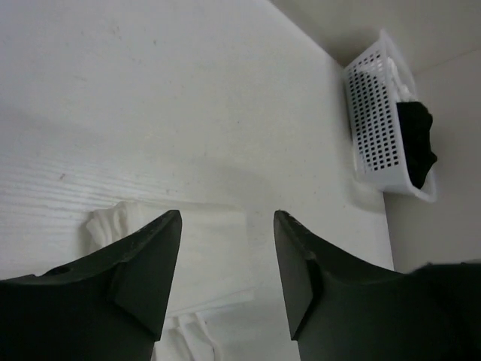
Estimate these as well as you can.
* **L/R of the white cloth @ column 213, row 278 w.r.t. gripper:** left
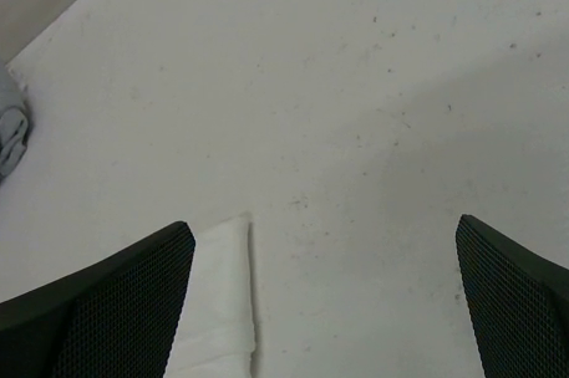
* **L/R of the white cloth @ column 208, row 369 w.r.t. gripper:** left
